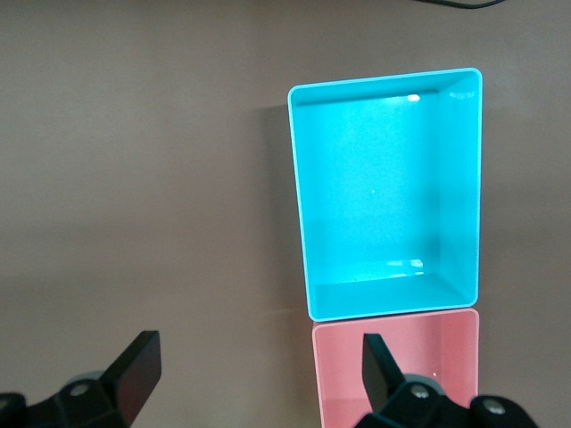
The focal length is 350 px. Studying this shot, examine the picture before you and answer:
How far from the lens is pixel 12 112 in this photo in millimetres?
520

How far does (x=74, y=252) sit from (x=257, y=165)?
33.7cm

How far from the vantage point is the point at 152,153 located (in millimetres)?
534

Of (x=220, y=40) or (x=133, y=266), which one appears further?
(x=133, y=266)

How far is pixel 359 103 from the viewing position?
51.9 centimetres

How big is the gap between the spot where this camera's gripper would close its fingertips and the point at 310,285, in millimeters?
361

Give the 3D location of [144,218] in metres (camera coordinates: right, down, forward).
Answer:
(-0.232, 0.005, 0.556)

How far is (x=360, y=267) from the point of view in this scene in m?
0.575

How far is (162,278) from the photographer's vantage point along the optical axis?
1.893 feet

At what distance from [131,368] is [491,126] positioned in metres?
0.582

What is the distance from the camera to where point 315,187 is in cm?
54.6

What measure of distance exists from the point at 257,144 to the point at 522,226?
1.480 ft

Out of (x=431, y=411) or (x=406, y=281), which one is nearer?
(x=431, y=411)

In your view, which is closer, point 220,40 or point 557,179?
point 220,40

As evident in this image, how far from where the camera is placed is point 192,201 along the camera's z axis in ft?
1.805

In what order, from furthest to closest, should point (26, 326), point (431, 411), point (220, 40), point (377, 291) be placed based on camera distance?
point (26, 326) > point (377, 291) > point (220, 40) > point (431, 411)

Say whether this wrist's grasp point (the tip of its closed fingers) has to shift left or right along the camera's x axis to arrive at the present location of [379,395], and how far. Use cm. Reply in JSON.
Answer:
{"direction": "right", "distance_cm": 4.3}

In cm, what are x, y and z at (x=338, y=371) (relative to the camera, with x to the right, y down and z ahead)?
(9.1, 27.8, 61.3)

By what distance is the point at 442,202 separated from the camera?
0.544 m

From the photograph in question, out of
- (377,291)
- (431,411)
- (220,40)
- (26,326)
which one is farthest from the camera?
(26,326)

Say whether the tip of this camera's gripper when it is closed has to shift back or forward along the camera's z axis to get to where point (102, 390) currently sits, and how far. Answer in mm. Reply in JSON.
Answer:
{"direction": "back", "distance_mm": 55}

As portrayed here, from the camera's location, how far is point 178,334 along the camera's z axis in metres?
0.598

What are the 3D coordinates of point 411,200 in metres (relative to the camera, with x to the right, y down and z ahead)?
(0.198, -0.025, 0.551)

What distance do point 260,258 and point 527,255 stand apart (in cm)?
44.5

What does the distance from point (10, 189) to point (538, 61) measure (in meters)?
0.837

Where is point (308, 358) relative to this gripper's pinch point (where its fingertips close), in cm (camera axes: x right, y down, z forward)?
(4.7, 19.2, 44.5)

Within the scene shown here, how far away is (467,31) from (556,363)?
587mm
